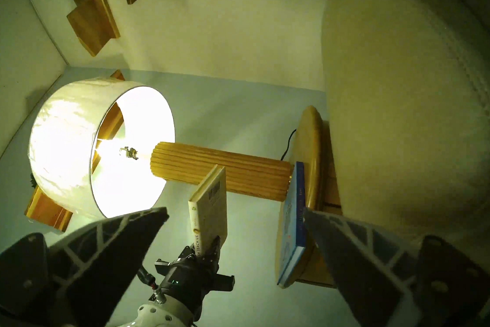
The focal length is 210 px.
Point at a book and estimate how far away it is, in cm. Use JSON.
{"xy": [294, 238], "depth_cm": 32.5}
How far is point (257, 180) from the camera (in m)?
0.587
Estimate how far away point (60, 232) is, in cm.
91.3
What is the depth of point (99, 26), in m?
1.135
